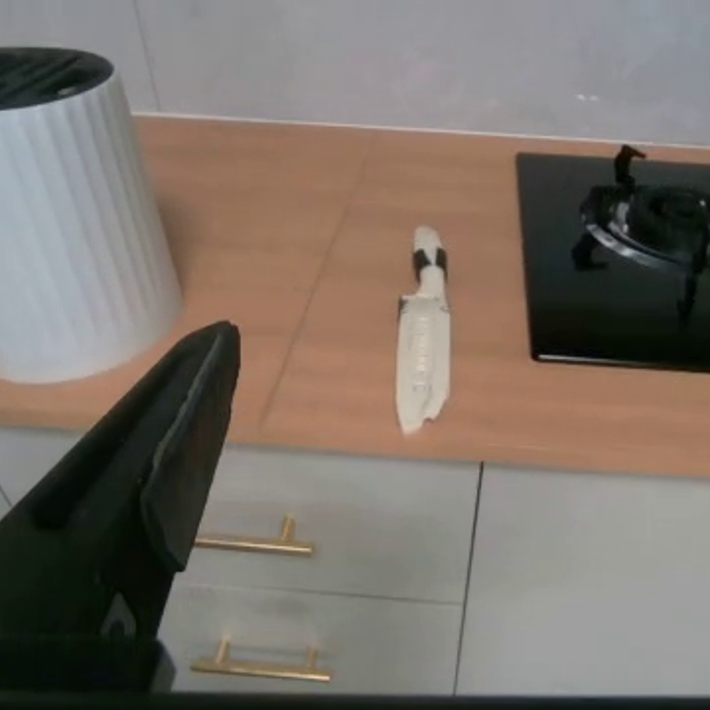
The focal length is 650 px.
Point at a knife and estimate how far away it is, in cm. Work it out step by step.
Pixel: (425, 306)
Edges: (399, 330), (448, 330)
Apparent size = 448 − 399 = 49 px
Real size ≈ 3.9 cm
Depth = focal length × real size / apparent size = 650 × 3.9 / 49 = 51.7 cm
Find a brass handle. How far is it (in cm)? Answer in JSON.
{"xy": [217, 663], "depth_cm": 70.0}
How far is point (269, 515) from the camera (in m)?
0.52
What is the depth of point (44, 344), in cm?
43.6
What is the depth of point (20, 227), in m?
0.39
